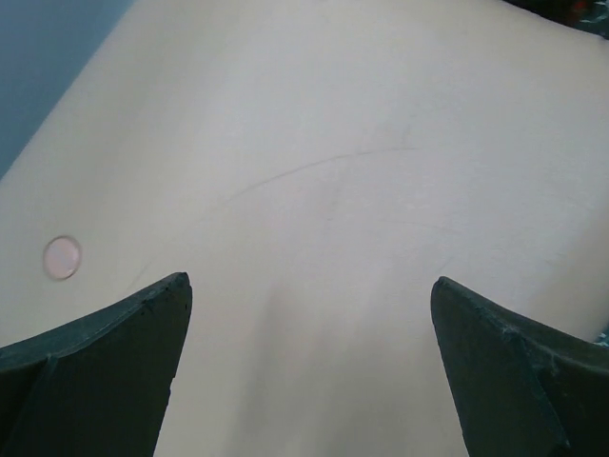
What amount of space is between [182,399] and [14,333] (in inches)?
4.86

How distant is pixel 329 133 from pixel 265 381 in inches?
5.50

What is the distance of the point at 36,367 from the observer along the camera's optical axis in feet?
0.227

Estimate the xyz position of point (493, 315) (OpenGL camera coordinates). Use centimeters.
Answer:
(4.7, -2.1, -10.0)

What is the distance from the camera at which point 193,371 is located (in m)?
0.229

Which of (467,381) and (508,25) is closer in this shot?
(467,381)

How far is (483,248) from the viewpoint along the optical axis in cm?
20.5

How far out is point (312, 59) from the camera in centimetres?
24.0

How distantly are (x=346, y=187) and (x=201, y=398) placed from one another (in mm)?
141

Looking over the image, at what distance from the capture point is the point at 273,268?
22.7 centimetres

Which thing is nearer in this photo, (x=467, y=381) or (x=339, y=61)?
(x=467, y=381)

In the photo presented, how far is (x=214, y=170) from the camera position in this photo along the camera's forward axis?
0.801ft

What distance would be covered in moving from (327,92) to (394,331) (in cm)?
13.7

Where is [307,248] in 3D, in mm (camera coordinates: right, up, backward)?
(2, -11, -225)

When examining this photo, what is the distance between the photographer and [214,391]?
225 mm

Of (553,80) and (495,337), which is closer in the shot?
(495,337)

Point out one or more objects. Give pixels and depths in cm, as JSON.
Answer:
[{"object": "round logo", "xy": [62, 258], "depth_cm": 25.8}, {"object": "bare shell", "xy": [367, 143], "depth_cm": 22.6}]

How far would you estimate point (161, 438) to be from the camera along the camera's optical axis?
227 millimetres
